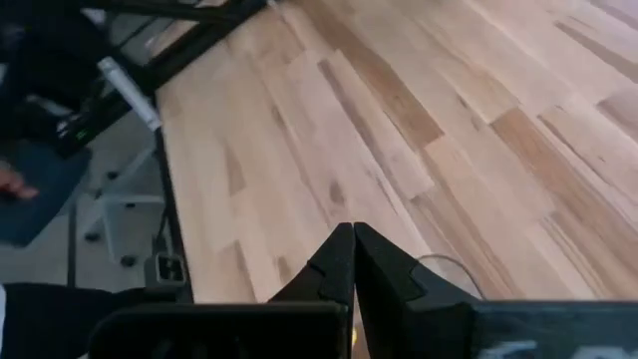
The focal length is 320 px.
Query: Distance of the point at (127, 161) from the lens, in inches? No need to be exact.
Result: 75 in.
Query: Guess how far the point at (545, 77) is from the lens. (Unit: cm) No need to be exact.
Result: I'd say 37 cm.
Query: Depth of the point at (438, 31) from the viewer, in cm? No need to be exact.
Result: Maybe 45 cm.
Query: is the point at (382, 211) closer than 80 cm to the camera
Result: Yes.
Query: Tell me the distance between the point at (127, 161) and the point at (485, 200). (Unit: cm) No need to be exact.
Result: Just about 206 cm.
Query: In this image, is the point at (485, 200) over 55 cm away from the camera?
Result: No.
